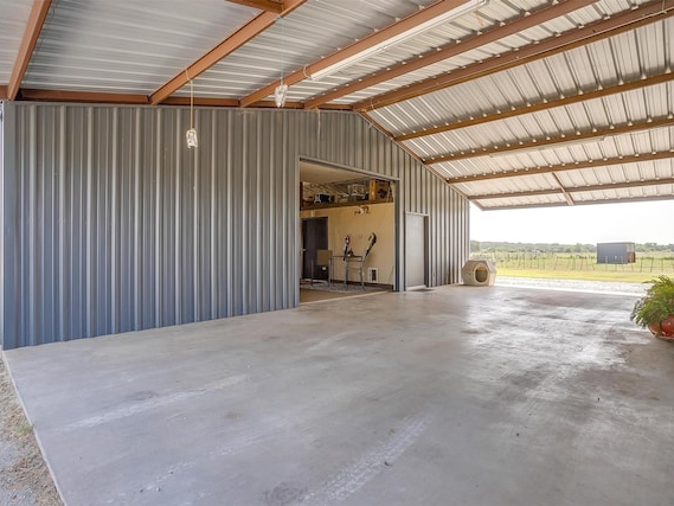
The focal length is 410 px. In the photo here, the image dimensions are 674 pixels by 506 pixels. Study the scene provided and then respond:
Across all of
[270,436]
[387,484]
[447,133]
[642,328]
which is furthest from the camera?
[447,133]

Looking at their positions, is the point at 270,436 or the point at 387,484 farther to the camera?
the point at 270,436

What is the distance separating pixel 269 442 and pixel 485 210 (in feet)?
44.5

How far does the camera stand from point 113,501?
5.97ft

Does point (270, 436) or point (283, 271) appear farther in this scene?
point (283, 271)

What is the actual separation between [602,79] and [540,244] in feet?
97.1

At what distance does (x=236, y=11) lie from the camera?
376 cm

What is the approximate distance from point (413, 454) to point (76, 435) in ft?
6.62

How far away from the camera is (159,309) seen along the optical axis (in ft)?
18.5

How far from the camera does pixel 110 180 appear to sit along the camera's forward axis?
522cm

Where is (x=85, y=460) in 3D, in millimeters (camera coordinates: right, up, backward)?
(-1347, -1111, -2169)

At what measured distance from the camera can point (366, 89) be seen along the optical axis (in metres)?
7.41

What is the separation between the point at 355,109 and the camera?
877cm

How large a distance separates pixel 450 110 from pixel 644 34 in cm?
350

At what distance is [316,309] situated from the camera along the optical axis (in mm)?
7345

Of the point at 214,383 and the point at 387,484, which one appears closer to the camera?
the point at 387,484

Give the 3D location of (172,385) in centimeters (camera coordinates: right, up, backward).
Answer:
(-136, -109, -335)

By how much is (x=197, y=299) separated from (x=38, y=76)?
10.8 feet

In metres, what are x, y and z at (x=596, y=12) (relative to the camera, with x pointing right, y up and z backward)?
(3.08, 2.86, -4.95)

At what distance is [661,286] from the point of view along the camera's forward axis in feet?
17.5

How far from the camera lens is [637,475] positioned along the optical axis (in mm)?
2063

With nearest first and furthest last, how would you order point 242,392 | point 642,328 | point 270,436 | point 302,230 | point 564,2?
point 270,436 → point 242,392 → point 564,2 → point 642,328 → point 302,230

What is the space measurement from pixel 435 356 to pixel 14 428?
3.54m
